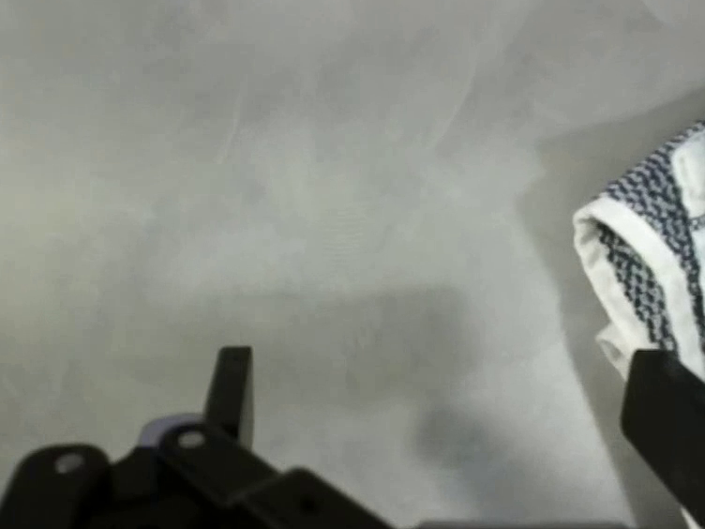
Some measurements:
The spot at pixel (x=35, y=245) lies at roughly 21 centimetres from the camera.
Taking depth into account, the spot at pixel (x=35, y=245) and the spot at pixel (x=686, y=120) are 21 centimetres apart.
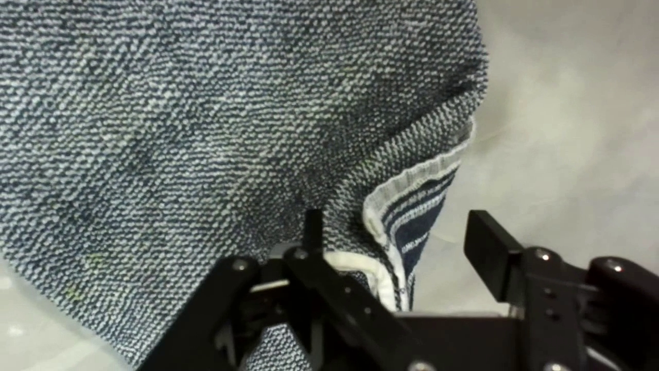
The spot at pixel (x=312, y=67) lies at roughly 17 centimetres from the camera.
Taking depth into account, the spot at pixel (x=489, y=171) and the spot at pixel (x=312, y=67) are 14 centimetres apart.
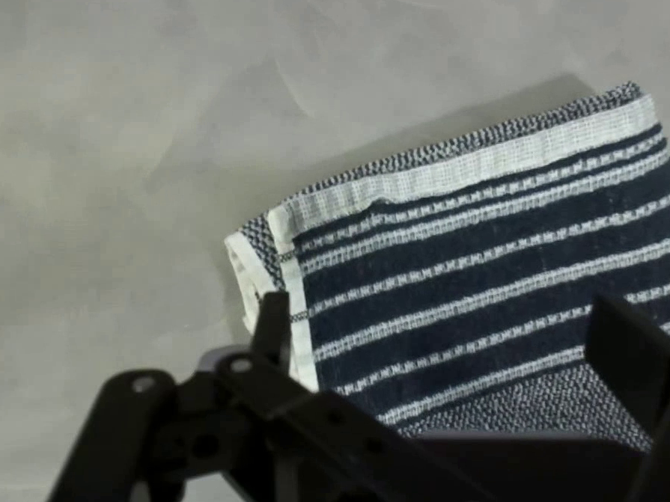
The spot at pixel (x=172, y=303) lies at roughly 25 centimetres from the camera.
Taking depth into account, the spot at pixel (x=259, y=251) and the spot at pixel (x=28, y=138) are 11 centimetres apart.
